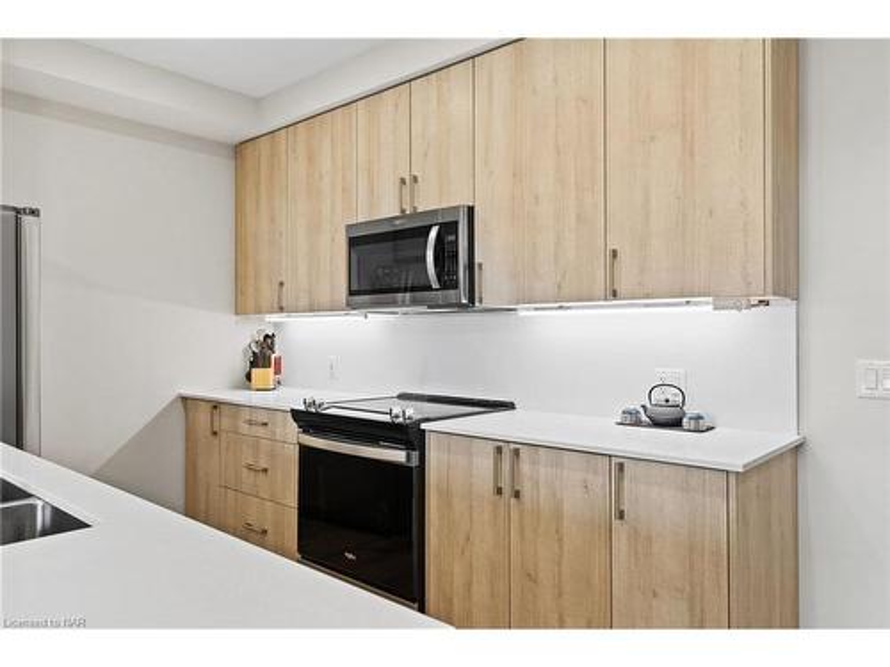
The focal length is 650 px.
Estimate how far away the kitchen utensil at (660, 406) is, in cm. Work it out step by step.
Opposite edges: (663, 382), (663, 427)
Actual span ≈ 16.1 cm
Span in pixels = 427 - 382 = 45 px
Distance = focal length × actual span / span in pixels = 650 × 16.1 / 45 = 232.6 cm
